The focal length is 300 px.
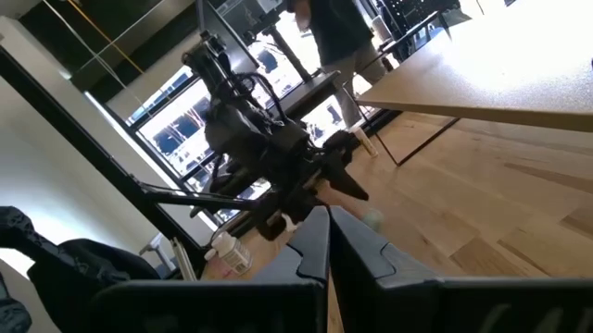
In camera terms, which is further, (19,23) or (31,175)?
(19,23)

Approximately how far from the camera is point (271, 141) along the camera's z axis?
407 mm

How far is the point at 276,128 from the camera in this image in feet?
1.365

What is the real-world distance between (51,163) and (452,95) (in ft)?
10.269

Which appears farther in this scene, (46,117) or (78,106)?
(78,106)

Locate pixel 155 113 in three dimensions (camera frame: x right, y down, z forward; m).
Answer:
(-1.527, -0.557, 3.078)

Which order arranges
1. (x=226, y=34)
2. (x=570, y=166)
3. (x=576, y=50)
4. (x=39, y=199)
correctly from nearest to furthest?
1. (x=576, y=50)
2. (x=570, y=166)
3. (x=226, y=34)
4. (x=39, y=199)

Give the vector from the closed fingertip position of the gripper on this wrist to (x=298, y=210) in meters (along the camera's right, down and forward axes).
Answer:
(-0.016, 0.037, 0.274)

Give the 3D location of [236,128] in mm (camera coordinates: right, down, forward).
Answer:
(-86, -51, 389)

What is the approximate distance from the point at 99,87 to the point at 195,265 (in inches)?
113.18

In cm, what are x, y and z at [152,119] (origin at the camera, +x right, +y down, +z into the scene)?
(-156.3, -49.2, 309.3)

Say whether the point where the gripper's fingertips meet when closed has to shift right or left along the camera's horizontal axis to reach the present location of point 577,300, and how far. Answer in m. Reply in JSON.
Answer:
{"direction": "right", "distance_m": 0.022}

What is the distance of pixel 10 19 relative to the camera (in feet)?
8.283

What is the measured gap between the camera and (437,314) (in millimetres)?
37

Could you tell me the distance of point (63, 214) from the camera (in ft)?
7.630

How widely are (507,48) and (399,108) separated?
0.384 feet

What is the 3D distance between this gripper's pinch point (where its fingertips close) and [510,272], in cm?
24.7

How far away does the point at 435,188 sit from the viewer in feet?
1.403

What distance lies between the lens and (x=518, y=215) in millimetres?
305

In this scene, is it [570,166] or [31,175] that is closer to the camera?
[570,166]

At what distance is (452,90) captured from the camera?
0.915 ft

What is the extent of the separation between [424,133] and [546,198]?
298mm

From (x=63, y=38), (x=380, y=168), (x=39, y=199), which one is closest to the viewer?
(x=380, y=168)

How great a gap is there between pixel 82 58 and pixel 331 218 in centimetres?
344.5

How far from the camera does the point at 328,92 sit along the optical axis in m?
1.127

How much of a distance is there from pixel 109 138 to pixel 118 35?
37.20 inches

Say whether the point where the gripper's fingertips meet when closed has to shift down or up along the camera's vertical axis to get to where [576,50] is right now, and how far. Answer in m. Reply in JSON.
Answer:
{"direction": "up", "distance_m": 0.098}
